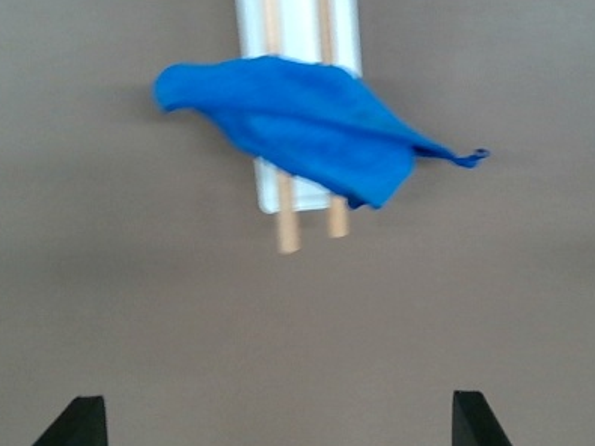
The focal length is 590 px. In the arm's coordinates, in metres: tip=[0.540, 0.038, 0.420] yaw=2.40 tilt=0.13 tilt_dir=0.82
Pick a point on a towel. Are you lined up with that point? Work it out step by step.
Towel: pixel (306, 116)
Where the gripper would land: (306, 184)
Gap right in the picture: about 0.002 m
Gap up in the picture: about 0.053 m
Picture right, in the arm's axes = (cos(yaw), sin(yaw)) = (cos(2.40), sin(2.40)) = (-0.737, 0.675)
Picture up, in the arm's axes = (-sin(yaw), cos(yaw)) = (-0.675, -0.737)
Move = gap right * picture right + gap up * picture up = 0.002 * (-0.737, 0.675) + 0.053 * (-0.675, -0.737) = (-0.037, -0.038) m
Target = tip + move = (0.540, 0.038) + (-0.037, -0.038) = (0.503, 0.000) m
Distance to move = sqrt((-0.037)^2 + (-0.038)^2) = 0.053 m
Lined up (within 0.02 m)? 0.053 >= 0.02, so no
